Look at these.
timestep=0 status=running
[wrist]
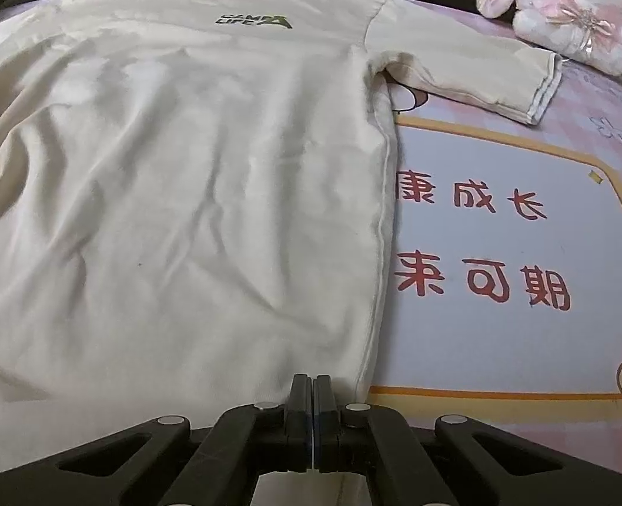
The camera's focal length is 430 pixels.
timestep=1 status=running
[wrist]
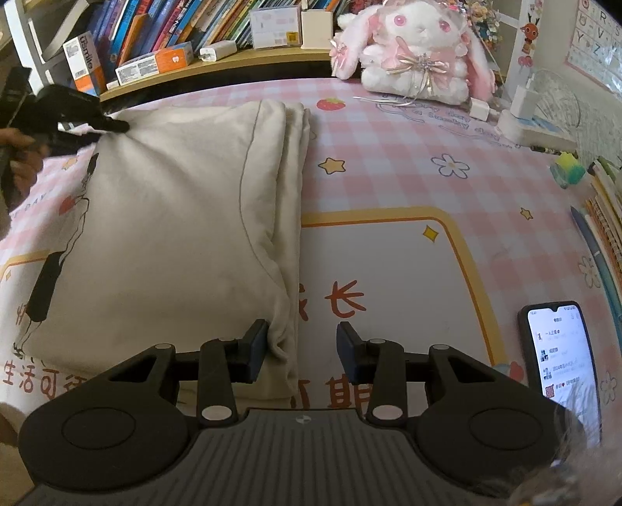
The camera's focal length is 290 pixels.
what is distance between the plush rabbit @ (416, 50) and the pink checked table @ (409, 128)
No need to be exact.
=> Around 123 millimeters
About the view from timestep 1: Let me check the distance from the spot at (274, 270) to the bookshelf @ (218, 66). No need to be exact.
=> Around 420 millimeters
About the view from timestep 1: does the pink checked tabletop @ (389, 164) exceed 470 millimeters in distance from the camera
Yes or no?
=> No
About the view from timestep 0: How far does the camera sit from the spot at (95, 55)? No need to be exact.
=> Around 341 millimeters
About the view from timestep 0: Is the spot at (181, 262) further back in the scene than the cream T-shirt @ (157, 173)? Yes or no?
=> No
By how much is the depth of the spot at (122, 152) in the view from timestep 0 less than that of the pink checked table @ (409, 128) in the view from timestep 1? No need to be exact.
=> 55 millimeters
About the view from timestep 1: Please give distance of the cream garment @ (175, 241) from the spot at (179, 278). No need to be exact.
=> Around 31 millimeters
